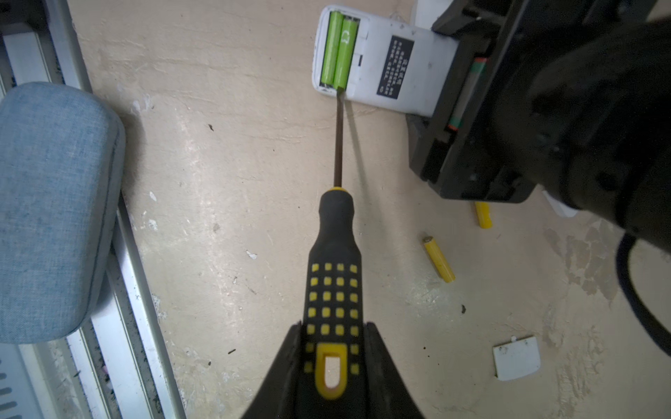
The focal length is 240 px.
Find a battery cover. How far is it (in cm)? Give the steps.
Pixel: (516, 357)
Endpoints: (513, 336), (520, 377)
Size in pixels = √((520 − 513)² + (377 − 336)²) = 42 px
Actual size ≈ 4.0 cm
Depth = focal length × actual size / size in pixels = 240 × 4.0 / 42 = 22.9 cm
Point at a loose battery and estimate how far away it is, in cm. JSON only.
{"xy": [439, 259], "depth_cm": 21.2}
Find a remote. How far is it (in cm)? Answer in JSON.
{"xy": [399, 61], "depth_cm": 17.0}
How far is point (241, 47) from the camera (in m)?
0.19
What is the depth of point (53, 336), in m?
0.16
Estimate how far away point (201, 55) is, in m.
0.18
